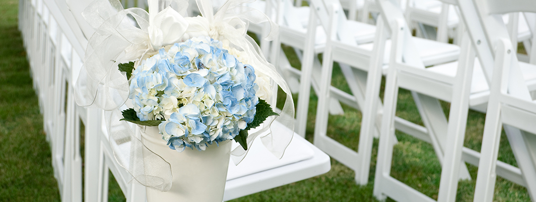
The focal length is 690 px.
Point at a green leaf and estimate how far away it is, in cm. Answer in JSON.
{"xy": [256, 122], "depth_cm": 115.9}
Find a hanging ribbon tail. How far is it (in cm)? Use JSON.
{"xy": [136, 154], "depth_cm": 118.2}
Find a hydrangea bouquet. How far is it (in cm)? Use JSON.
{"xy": [197, 94], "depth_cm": 107.8}
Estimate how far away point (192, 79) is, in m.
1.078
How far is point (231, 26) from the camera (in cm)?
124.1
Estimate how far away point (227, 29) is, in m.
1.229
